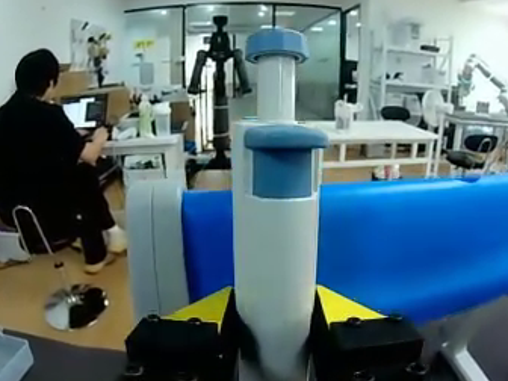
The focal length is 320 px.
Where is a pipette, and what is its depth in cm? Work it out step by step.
Location: (275, 247)
Edge pixels: (234, 263), (316, 270)
Span in pixels = √((316 − 234)² + (270 − 263)²) = 82 px
True span ≈ 2.3 cm
Distance = focal length × true span ÷ span in pixels = 320 × 2.3 ÷ 82 = 9.0 cm
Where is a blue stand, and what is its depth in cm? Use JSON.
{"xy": [439, 236], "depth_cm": 12.6}
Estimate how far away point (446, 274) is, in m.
0.128
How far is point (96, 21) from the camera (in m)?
3.872
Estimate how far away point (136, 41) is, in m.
5.191
